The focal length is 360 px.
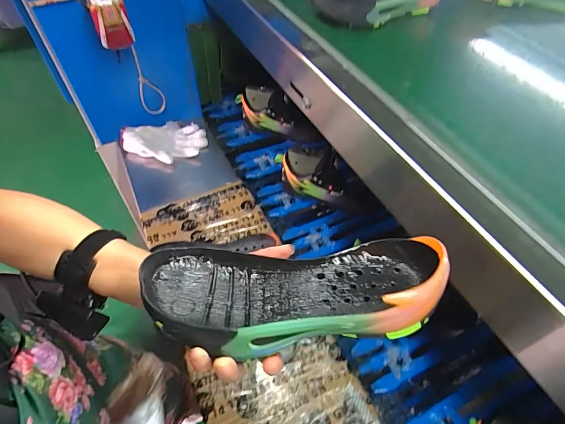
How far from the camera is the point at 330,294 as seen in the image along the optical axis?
29.7 cm

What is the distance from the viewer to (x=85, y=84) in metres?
0.866

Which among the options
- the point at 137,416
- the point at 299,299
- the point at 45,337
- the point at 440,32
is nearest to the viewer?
the point at 137,416

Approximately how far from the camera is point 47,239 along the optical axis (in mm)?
356

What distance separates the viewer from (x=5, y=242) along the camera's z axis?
0.348 metres

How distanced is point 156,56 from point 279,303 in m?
0.817

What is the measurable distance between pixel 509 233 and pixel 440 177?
0.075m

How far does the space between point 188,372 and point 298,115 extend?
25.13 inches

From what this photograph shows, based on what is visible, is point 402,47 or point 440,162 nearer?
point 440,162

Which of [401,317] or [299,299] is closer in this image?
[401,317]

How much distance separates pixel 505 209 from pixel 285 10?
0.441m

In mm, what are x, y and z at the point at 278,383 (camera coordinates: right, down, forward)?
(-7, 274, 562)

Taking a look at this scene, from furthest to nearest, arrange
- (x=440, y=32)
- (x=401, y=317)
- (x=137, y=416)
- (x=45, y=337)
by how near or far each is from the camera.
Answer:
(x=440, y=32) > (x=45, y=337) > (x=401, y=317) > (x=137, y=416)

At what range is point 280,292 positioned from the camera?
309 millimetres

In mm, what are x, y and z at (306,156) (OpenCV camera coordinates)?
(53, -118, 775)

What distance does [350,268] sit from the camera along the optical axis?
0.317 m

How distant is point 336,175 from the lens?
77.8 cm

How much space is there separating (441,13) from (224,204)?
53.8cm

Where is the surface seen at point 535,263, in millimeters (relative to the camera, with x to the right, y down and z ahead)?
(195, 40, 272)

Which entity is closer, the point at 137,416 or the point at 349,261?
the point at 137,416

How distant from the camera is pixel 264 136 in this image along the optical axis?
0.997m

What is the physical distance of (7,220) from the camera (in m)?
0.344

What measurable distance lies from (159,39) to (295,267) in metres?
0.781
